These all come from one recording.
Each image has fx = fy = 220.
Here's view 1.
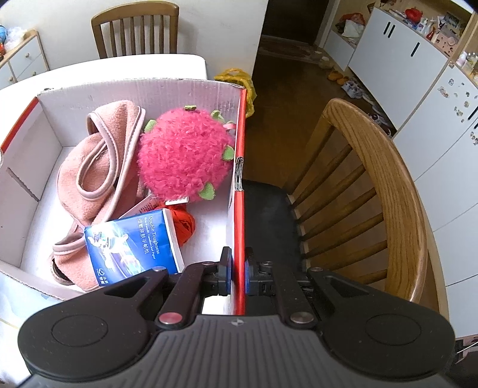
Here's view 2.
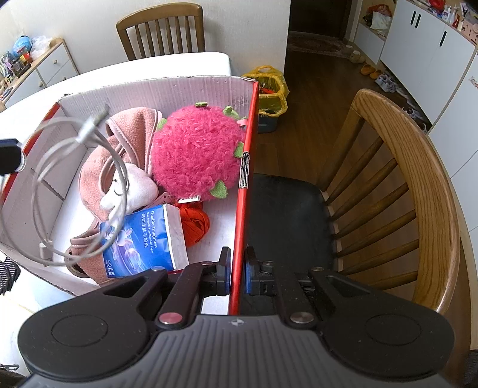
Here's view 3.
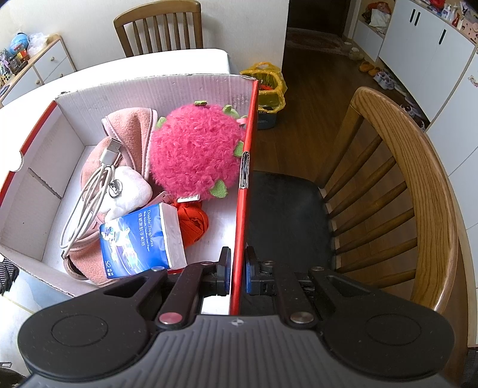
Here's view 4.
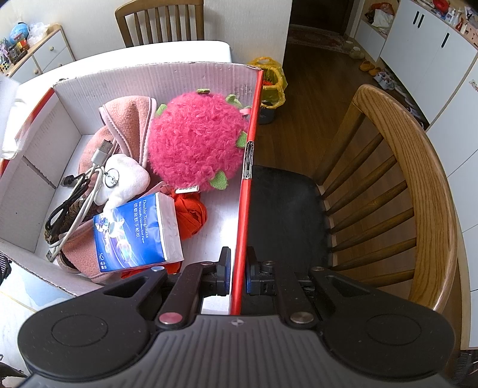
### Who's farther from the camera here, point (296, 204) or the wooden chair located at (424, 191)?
point (296, 204)

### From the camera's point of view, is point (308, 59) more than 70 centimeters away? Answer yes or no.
yes

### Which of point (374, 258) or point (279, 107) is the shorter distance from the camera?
point (374, 258)

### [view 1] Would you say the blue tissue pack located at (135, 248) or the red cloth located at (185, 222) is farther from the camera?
the red cloth

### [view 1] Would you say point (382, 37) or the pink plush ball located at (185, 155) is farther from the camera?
point (382, 37)

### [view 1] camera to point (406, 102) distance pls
121.6 centimeters

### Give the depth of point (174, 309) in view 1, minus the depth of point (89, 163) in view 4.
-15.1 centimeters

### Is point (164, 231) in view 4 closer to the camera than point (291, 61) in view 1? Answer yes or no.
yes

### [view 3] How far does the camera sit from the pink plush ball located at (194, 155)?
16.5 centimeters

